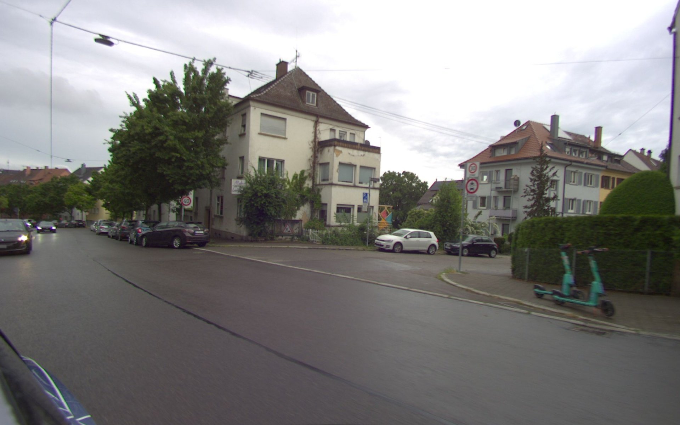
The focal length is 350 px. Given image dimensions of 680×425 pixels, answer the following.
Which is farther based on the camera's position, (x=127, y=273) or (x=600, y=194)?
(x=600, y=194)

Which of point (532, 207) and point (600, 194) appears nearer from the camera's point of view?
point (532, 207)

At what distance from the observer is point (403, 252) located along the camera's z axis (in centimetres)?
2275

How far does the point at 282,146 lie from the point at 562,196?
3001 centimetres

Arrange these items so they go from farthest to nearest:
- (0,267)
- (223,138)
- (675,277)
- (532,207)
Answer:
(532,207)
(223,138)
(0,267)
(675,277)

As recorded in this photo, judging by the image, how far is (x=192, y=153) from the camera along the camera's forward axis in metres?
21.6

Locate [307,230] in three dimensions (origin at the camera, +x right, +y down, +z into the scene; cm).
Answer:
(-192, 132, 2538)

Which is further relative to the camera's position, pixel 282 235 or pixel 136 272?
pixel 282 235

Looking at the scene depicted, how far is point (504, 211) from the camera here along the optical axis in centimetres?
3815

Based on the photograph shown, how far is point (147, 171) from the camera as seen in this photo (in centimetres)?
2697

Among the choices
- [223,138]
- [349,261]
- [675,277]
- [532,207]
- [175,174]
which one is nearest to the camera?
[675,277]

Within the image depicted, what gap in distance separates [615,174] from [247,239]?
4259 centimetres

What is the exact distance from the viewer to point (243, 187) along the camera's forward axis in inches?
833

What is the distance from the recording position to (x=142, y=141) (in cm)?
2448

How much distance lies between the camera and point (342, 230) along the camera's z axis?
24316 millimetres

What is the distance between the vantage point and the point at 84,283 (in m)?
8.12

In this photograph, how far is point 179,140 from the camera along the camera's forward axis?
70.4 feet

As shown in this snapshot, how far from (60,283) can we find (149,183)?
887 inches

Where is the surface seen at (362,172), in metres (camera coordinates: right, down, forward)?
(2.13, -2.94, 27.44)

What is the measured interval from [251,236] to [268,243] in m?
1.51

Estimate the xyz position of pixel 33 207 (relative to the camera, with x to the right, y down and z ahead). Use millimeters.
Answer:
(-68041, -767, 79825)

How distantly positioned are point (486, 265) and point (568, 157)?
2500 centimetres

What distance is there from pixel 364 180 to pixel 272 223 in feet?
27.9
